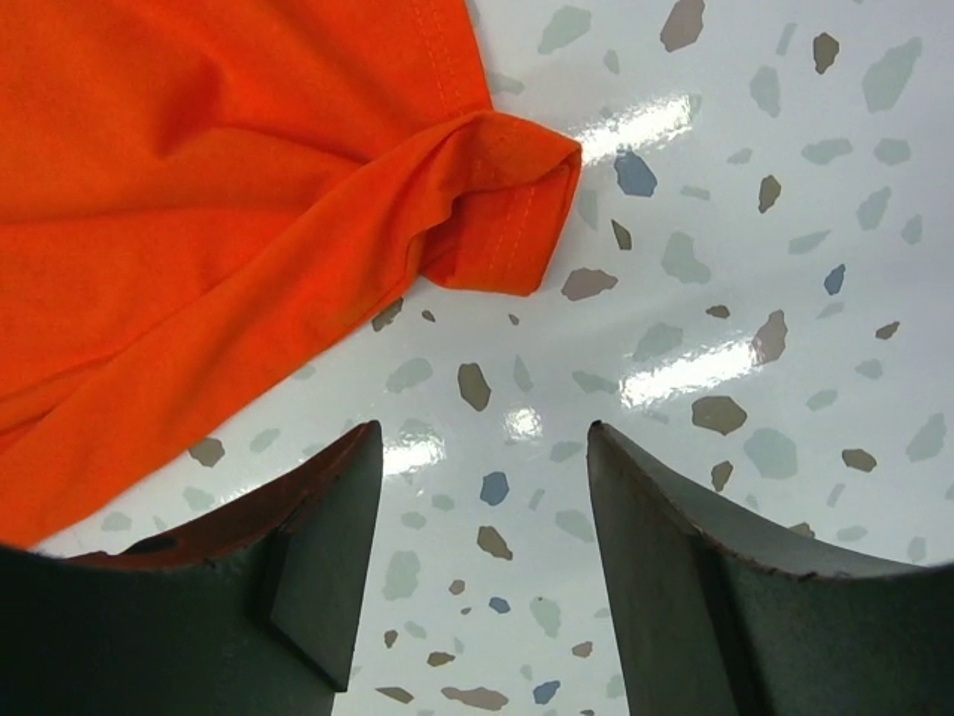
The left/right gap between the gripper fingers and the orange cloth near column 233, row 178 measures 0.096 m left.
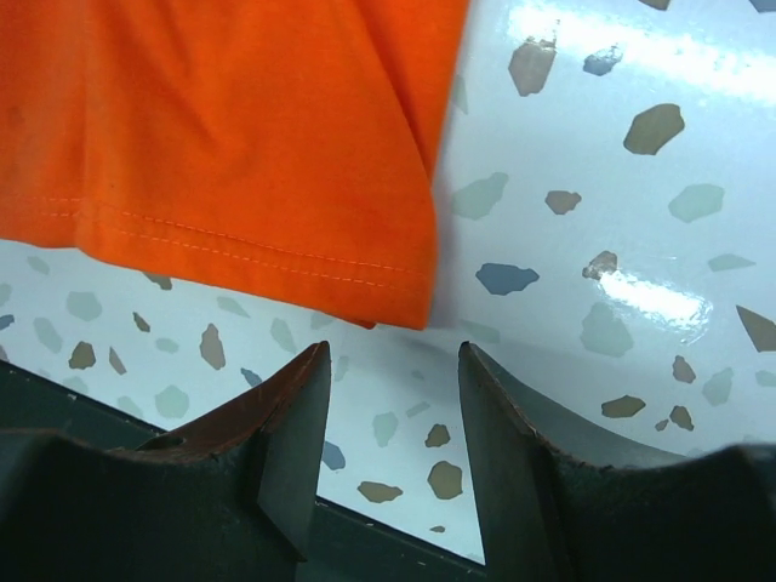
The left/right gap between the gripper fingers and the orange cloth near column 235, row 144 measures 0.052 m left.
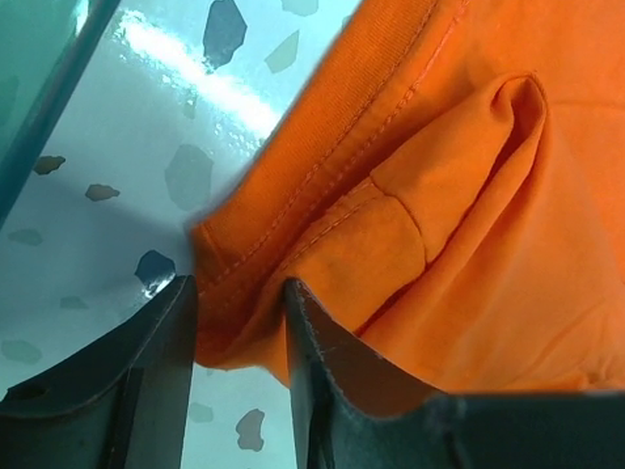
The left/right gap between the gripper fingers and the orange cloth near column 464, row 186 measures 0.066 m right.
